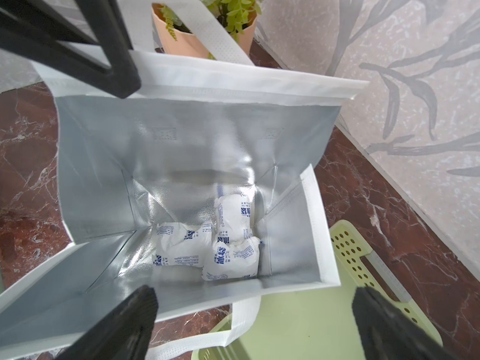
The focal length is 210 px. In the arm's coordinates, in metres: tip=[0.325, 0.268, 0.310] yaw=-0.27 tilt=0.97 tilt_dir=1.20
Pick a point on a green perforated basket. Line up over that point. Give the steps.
Green perforated basket: at (303, 326)
Going straight down, the gripper lands at: (241, 296)
Gap right in the picture ≈ 0.125 m
Gap up in the picture ≈ -0.040 m
Picture right, in the arm's axes = (cos(yaw), sin(yaw)) = (cos(-0.27), sin(-0.27)) = (0.964, -0.267)
Picture up, in the arm's axes = (-sin(yaw), cos(yaw)) = (0.267, 0.964)
Move = gap right * picture right + gap up * picture up = 0.125 * (0.964, -0.267) + (-0.040) * (0.267, 0.964) = (0.110, -0.072) m
Goal = tip + move = (0.325, 0.268) + (0.110, -0.072) = (0.435, 0.196) m
Distance to move = sqrt(0.110^2 + (-0.072)^2) = 0.131 m
Lined up before moving (within 0.02 m)? 0.131 >= 0.02, so no
